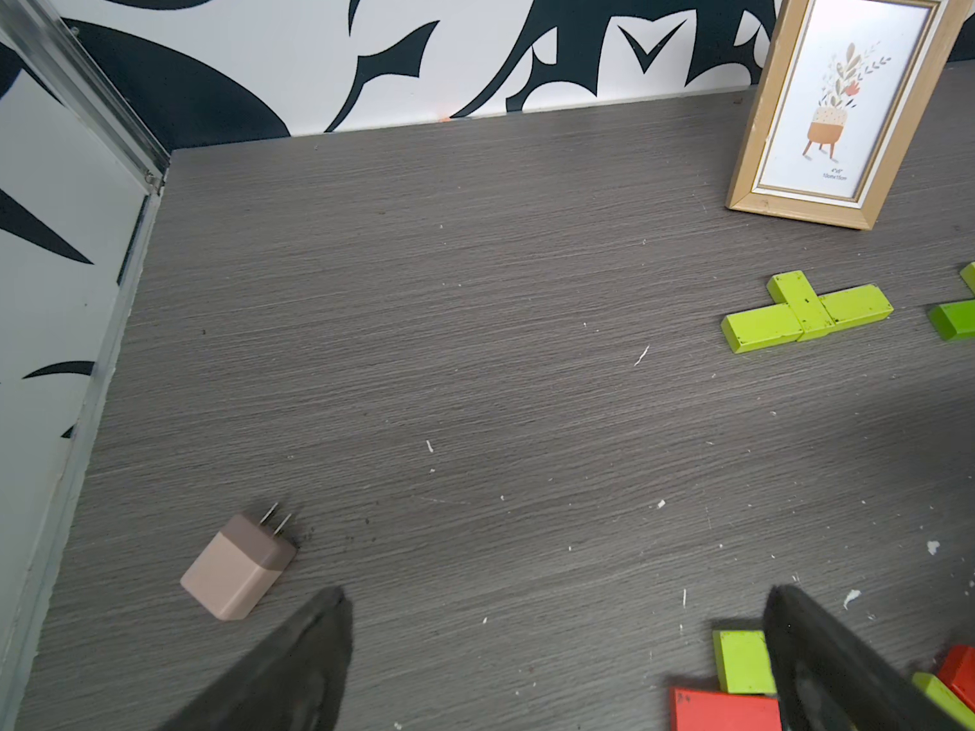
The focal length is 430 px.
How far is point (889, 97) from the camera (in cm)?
37.3
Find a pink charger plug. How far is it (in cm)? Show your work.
Position in the image: (236, 573)
Opposite edges: (215, 535), (274, 584)
Size in the image = √((274 − 215)² + (584 − 535)²) = 77 px
True size ≈ 4.6 cm
Distance from the camera = focal length × true size ÷ size in the image = 430 × 4.6 ÷ 77 = 25.7 cm
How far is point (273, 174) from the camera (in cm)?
46.7
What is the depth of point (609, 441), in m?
0.328
